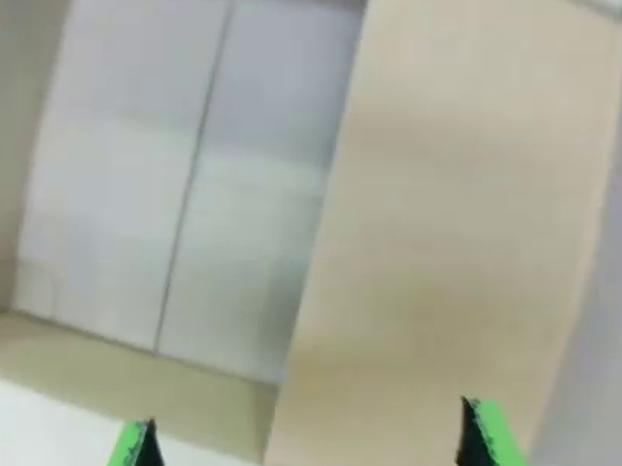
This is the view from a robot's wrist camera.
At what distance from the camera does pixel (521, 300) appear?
0.232 m

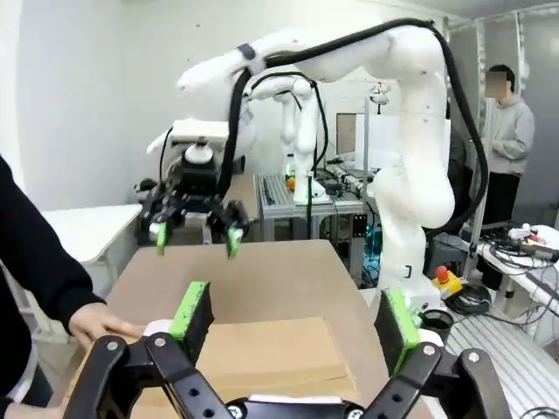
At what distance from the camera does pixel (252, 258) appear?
0.861 m

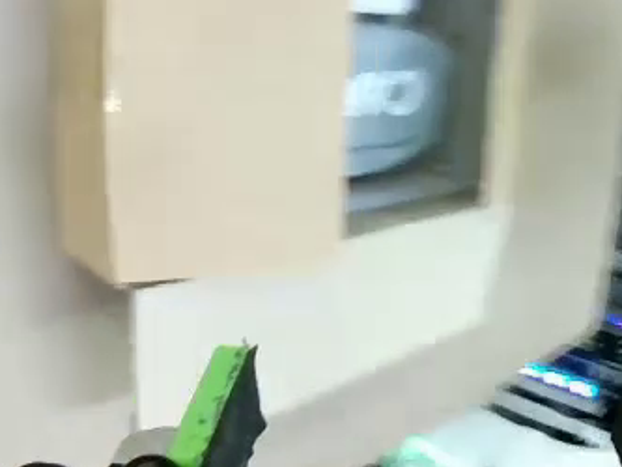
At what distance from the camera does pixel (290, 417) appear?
0.603 m

